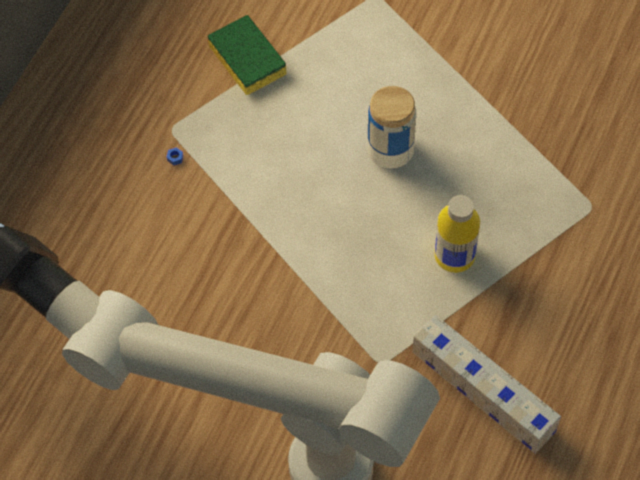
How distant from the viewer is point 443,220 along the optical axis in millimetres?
1887

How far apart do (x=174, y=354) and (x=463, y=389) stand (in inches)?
15.19

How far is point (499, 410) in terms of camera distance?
182.9 cm

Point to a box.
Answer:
[485, 384]

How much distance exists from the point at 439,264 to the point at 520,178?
0.168 m

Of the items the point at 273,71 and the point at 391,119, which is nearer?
the point at 391,119

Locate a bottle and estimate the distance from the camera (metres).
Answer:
[457, 235], 1.882 metres

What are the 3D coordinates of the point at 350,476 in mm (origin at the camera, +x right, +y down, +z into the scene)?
(35, 270, 1793)

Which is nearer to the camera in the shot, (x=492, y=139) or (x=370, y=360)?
(x=370, y=360)

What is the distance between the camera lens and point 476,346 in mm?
1909

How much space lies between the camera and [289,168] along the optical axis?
6.681ft

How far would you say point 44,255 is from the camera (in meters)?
1.748

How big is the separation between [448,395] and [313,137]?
0.402m

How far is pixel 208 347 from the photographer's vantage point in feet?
5.453

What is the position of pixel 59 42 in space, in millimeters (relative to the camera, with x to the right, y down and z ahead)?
(-355, -269, 2143)

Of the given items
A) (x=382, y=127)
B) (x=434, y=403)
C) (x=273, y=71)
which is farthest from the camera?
(x=273, y=71)

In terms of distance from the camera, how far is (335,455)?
67.88 inches

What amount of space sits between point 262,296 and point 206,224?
12.7cm

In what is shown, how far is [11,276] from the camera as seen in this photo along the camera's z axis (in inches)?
67.16
